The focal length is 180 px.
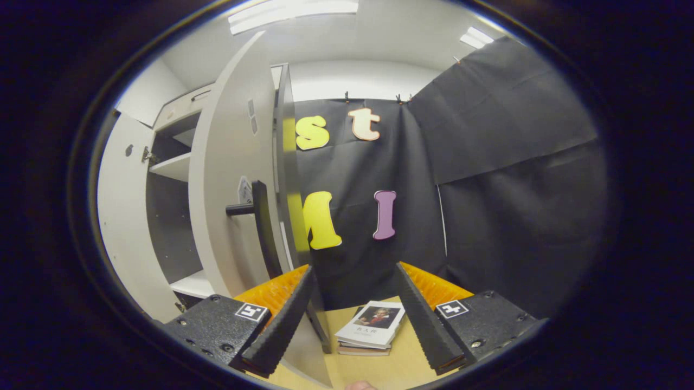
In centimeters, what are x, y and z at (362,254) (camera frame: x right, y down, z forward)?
(7.1, 31.4, 82.3)

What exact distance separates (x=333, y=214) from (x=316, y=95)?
93.6cm

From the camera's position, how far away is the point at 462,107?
0.622 m

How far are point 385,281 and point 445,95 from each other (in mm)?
1240

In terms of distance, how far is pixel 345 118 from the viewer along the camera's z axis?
0.953 m

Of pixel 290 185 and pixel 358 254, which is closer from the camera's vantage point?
pixel 290 185

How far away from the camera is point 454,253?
79.6cm

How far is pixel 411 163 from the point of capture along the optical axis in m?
0.906

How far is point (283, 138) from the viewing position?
316 millimetres

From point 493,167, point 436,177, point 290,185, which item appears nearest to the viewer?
point 290,185

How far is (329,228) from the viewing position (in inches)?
30.11

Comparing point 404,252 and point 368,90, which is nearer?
point 404,252

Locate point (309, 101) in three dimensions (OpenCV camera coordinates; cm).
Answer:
(-25.6, -73.0, 95.5)

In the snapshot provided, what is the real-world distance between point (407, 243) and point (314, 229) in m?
0.506

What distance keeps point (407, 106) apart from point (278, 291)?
1.280 m

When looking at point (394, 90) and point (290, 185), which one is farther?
point (394, 90)

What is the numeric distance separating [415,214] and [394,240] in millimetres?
191

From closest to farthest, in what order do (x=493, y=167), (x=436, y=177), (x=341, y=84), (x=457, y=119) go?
(x=493, y=167) → (x=457, y=119) → (x=436, y=177) → (x=341, y=84)

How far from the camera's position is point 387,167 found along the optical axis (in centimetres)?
88.7

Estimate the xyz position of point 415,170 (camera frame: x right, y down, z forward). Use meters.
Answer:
(0.373, -0.182, 0.898)

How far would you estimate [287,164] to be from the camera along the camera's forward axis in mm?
334

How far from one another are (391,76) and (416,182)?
3.726ft

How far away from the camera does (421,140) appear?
3.031ft
